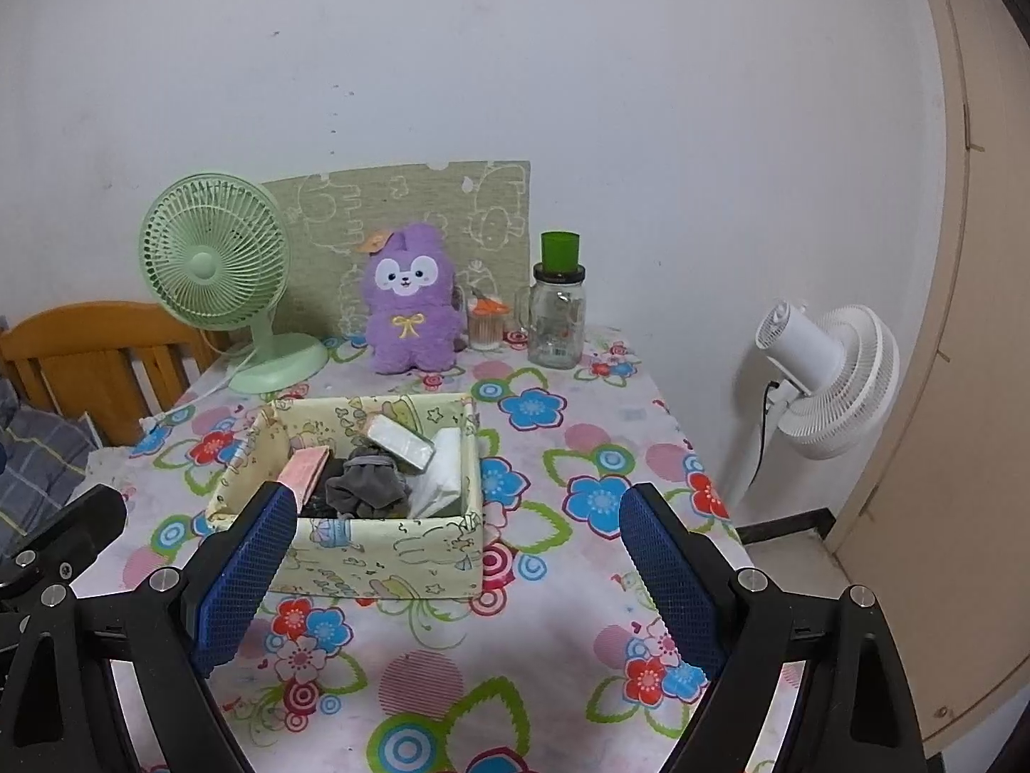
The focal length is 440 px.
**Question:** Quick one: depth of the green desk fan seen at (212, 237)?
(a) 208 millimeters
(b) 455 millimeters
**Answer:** b

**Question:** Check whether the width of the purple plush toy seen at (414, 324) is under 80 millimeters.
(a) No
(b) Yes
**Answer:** a

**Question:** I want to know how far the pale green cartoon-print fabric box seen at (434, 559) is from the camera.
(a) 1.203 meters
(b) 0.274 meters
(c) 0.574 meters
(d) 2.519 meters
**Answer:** b

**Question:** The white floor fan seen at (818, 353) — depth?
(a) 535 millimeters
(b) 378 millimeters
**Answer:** a

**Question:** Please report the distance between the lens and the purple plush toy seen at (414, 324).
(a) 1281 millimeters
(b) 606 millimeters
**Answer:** b

